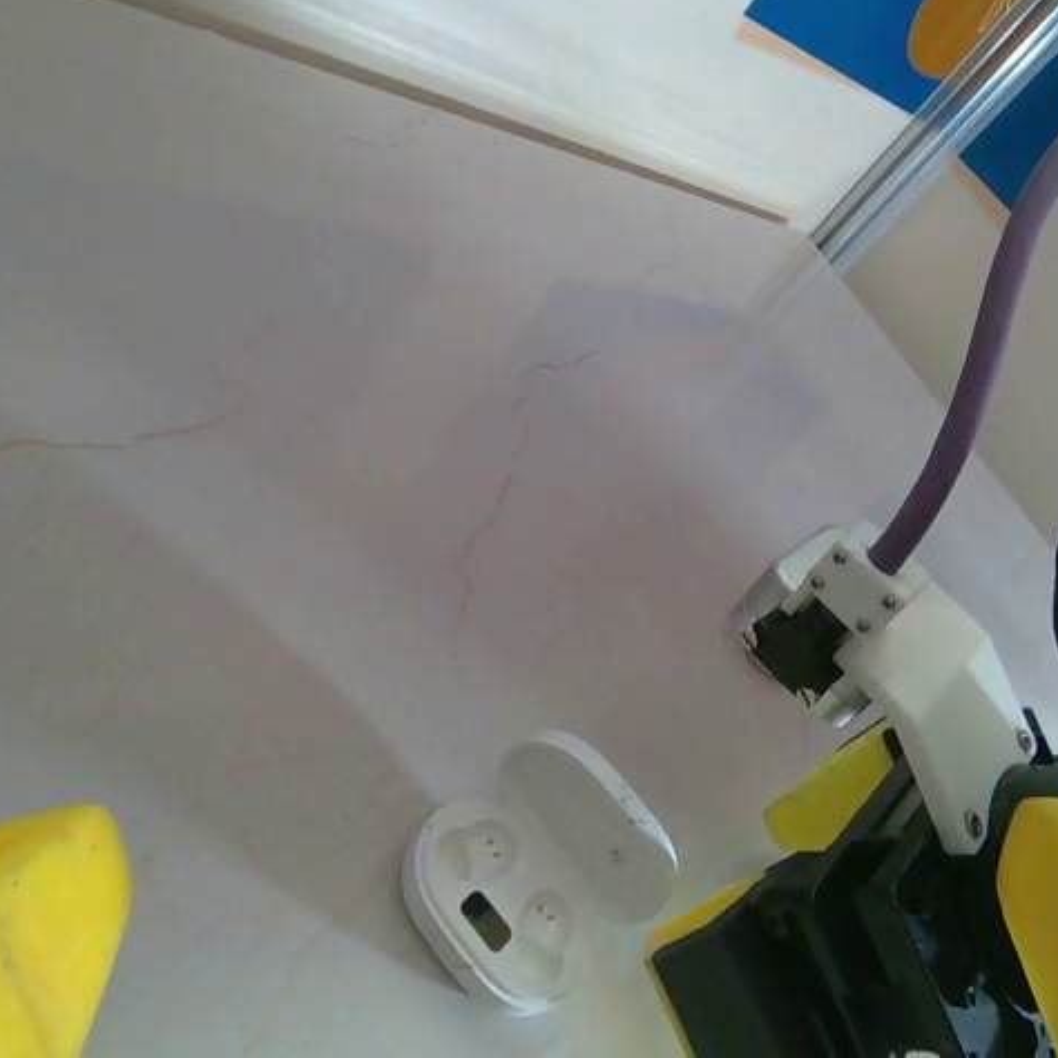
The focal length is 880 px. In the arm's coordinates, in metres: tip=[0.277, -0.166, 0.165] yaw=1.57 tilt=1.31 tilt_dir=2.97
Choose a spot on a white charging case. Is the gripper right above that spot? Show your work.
White charging case: at (510, 878)
Going straight down, the gripper lands: below the image
Offset right in the image ≈ 0.066 m
Offset up in the image ≈ 0.062 m
Image right, in the arm's axes = (cos(yaw), sin(yaw)) = (cos(1.57), sin(1.57)) = (0.001, 1.000)
Image up, in the arm's axes = (-sin(yaw), cos(yaw)) = (-1.000, 0.001)
Move = offset right × image right + offset up × image up = 0.066 × (0.001, 1.000) + 0.062 × (-1.000, 0.001) = (-0.062, 0.066) m
Target = tip + move = (0.277, -0.166) + (-0.062, 0.066) = (0.215, -0.100) m
Length of the move = √((-0.062)² + 0.066²) = 0.091 m
Lined up (within 0.02 m)? 0.091 ≥ 0.02, so no
